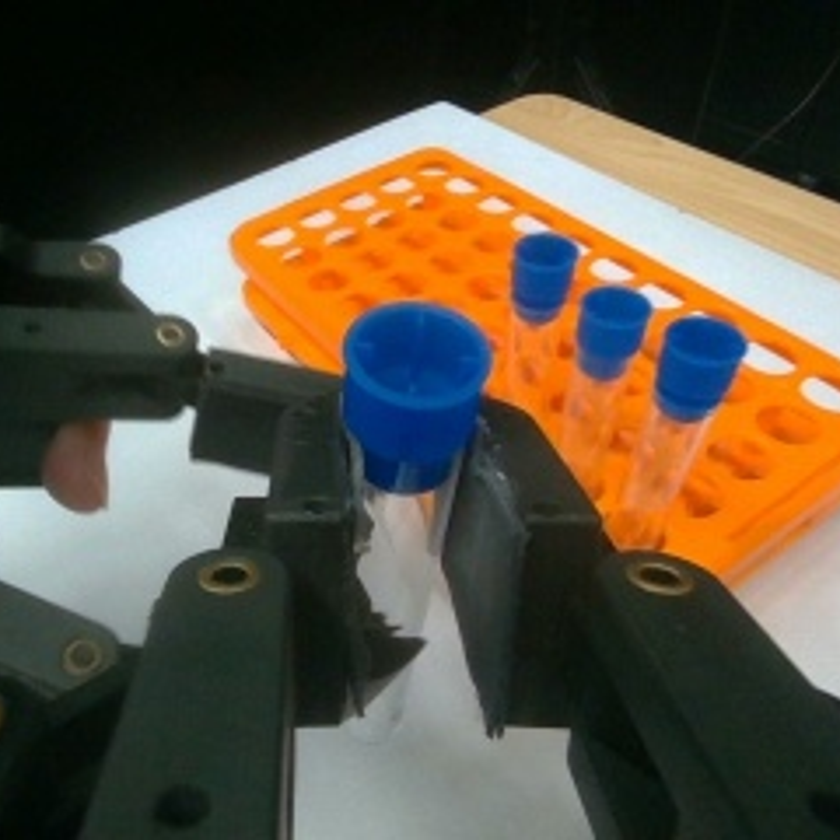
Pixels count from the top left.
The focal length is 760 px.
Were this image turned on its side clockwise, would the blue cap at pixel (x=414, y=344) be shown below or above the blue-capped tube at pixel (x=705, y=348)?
above
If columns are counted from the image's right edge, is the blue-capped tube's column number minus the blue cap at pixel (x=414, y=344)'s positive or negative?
negative
